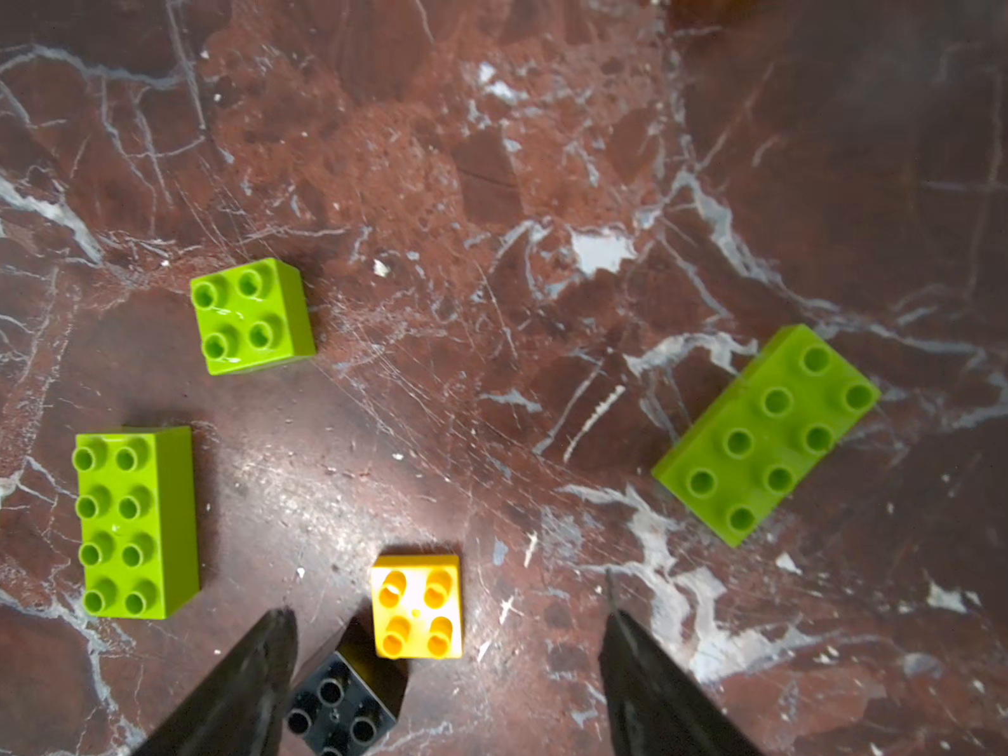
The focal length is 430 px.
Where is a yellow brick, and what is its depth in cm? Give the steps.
Pixel: (416, 605)
Edges: (372, 609), (462, 605)
Apparent size = sqrt((462 - 372)^2 + (609 - 605)^2) = 90 px
True size: about 3.3 cm
Distance = focal length * true size / apparent size = 430 * 3.3 / 90 = 15.8 cm
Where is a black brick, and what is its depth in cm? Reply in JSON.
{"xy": [341, 716], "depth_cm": 14.9}
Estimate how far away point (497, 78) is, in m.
0.15
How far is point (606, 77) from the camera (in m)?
0.15
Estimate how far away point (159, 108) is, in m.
0.17
